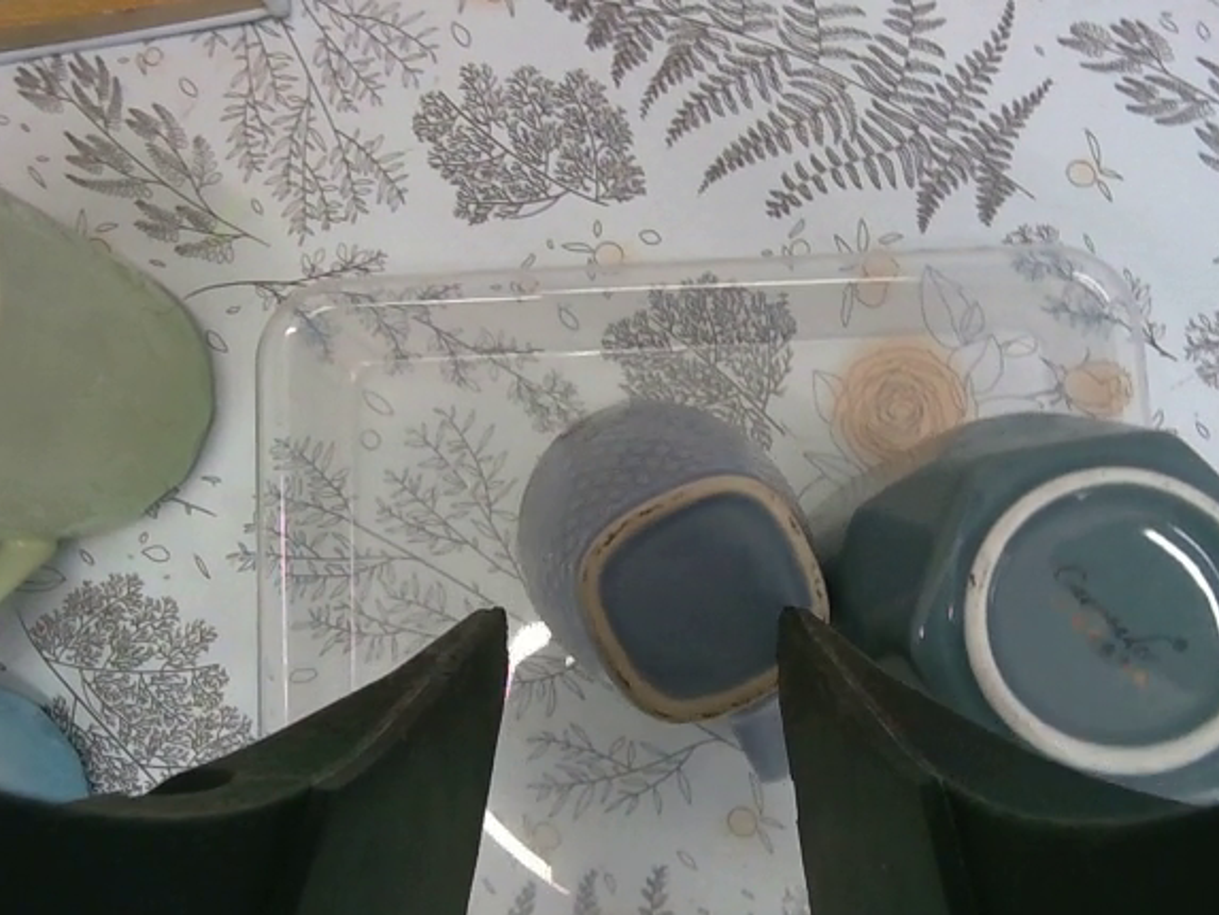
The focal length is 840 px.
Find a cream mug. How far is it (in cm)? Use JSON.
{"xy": [86, 360], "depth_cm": 19.5}
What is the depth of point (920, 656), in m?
0.133
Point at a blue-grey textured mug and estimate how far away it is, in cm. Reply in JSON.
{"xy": [662, 530], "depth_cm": 14.6}
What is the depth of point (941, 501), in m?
0.134
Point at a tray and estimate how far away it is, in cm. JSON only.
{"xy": [413, 394], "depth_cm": 25.2}
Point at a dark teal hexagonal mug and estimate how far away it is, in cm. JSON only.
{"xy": [1069, 575], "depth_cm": 12.8}
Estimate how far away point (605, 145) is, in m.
0.256
